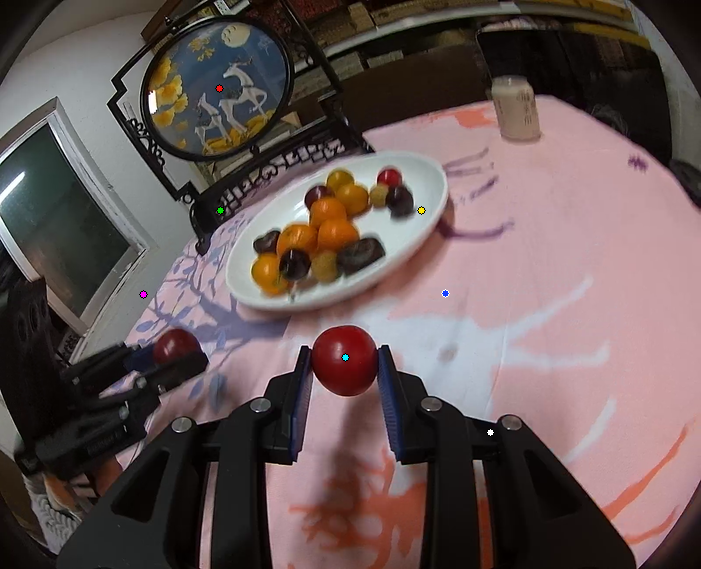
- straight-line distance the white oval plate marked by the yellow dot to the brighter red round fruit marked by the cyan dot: 18.6 cm
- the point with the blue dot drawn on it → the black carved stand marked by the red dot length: 50.6 cm
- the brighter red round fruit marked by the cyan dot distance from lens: 11.0 cm
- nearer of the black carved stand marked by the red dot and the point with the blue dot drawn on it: the point with the blue dot drawn on it
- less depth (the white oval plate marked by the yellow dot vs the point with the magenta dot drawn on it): the white oval plate marked by the yellow dot
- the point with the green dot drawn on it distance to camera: 51.6 cm
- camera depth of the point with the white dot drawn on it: 6.9 cm
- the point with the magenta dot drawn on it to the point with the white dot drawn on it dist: 144.6 cm
